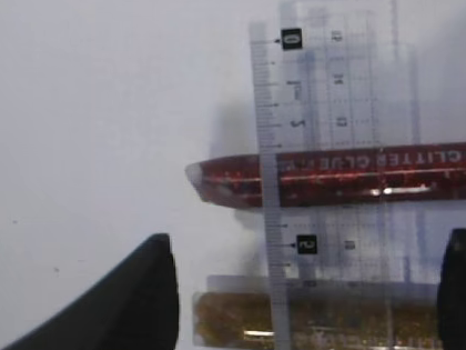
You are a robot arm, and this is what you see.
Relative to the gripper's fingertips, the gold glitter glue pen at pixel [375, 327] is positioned 1.8 cm right, 3.0 cm down and 0.6 cm forward.
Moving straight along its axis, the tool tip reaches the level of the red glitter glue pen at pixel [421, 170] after 1.6 cm.
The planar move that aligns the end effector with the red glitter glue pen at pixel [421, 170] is 2.8 cm right and 1.0 cm up.
